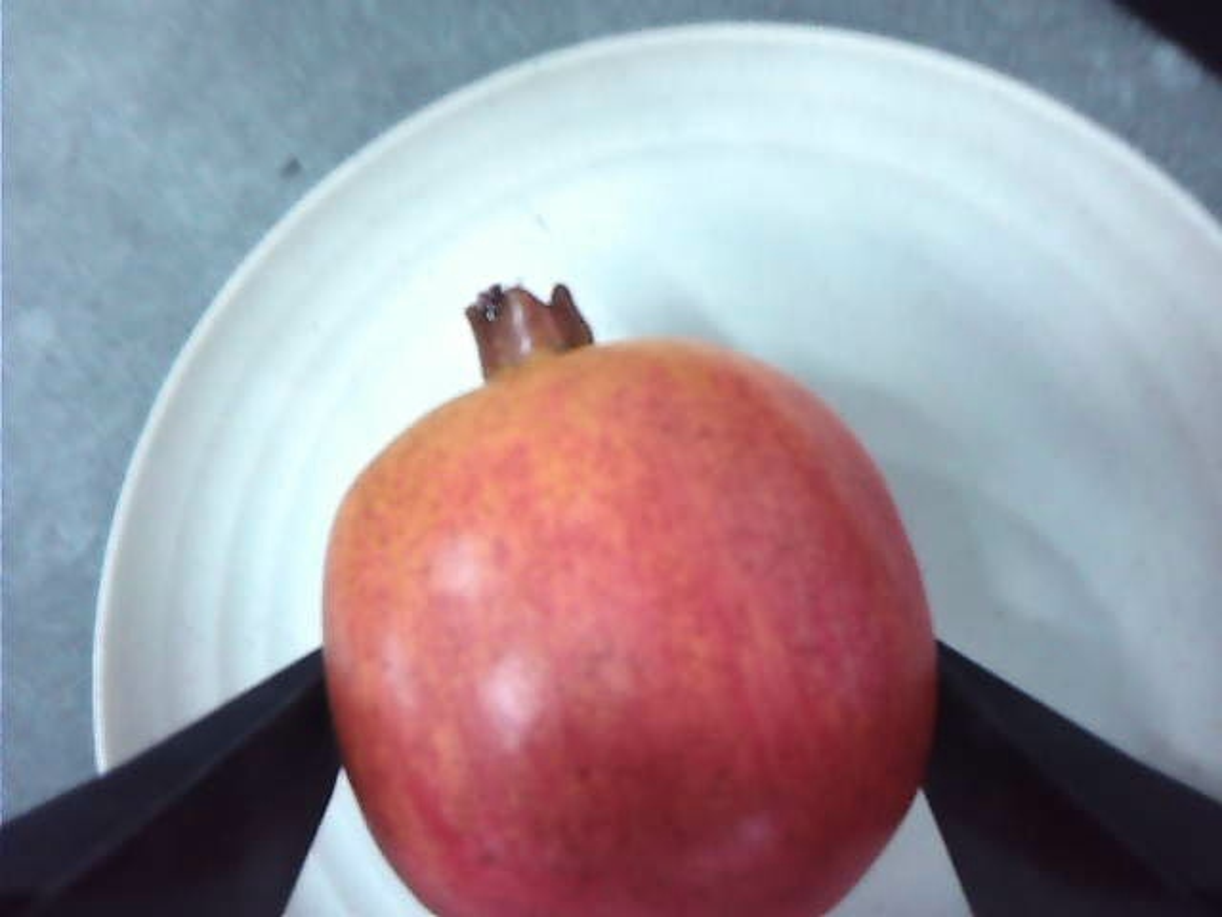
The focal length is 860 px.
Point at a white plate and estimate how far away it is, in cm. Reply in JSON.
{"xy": [863, 211], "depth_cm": 16.1}
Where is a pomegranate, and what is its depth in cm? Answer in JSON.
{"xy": [631, 639], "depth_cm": 7.8}
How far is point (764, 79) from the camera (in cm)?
16.0
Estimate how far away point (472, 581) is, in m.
0.082
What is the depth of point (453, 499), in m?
0.087
